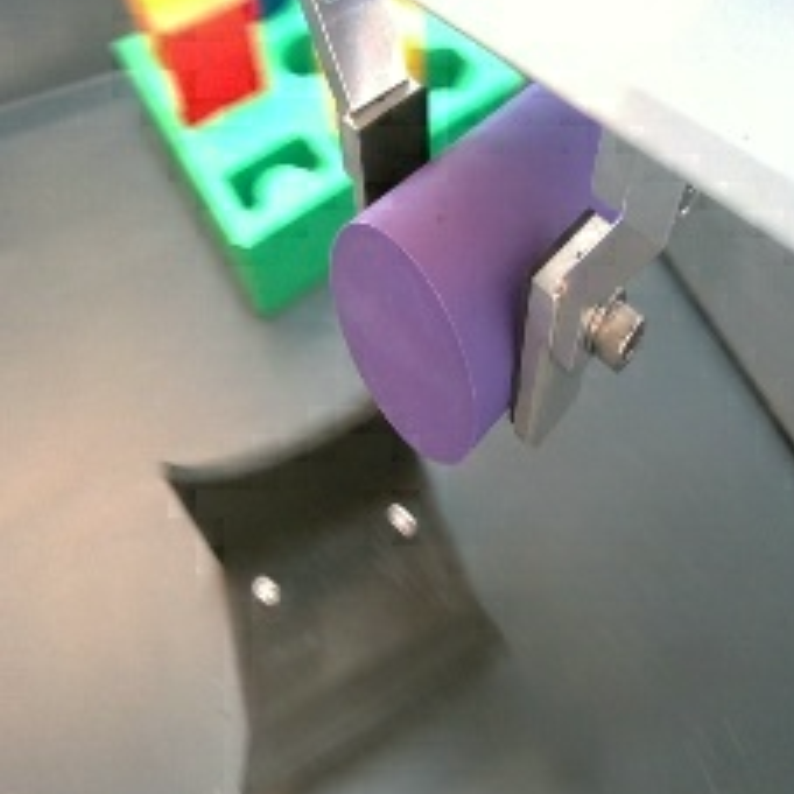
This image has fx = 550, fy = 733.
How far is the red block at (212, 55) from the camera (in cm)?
36.3
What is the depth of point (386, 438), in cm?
29.1
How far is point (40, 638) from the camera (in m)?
0.284
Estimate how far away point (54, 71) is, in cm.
49.2
